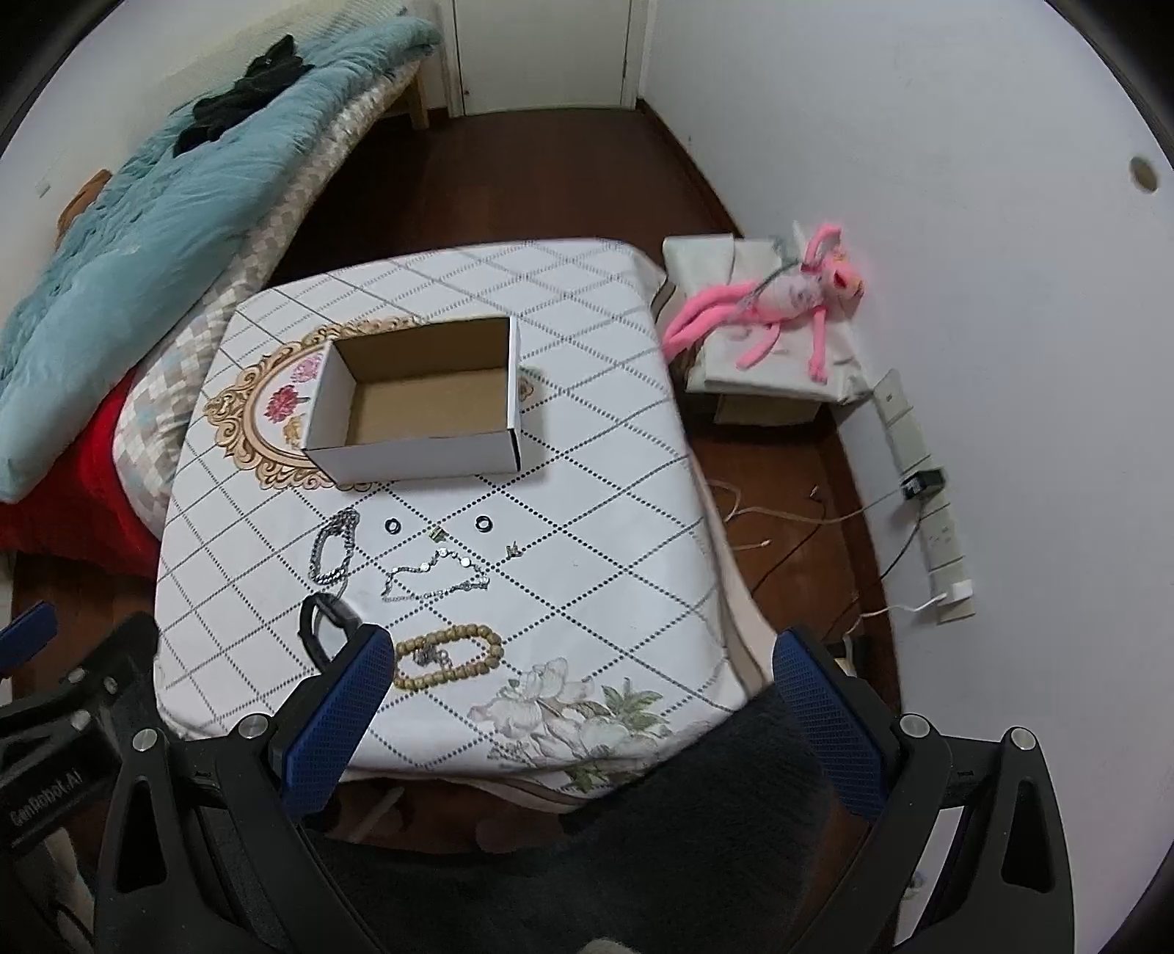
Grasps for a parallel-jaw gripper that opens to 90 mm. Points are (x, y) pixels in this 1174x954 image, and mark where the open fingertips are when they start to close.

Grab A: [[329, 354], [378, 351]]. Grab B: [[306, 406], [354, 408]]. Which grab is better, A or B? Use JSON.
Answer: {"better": "B", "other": "finger_hits_object"}

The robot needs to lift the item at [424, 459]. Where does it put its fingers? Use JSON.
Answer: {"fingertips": [[361, 489], [379, 436]]}

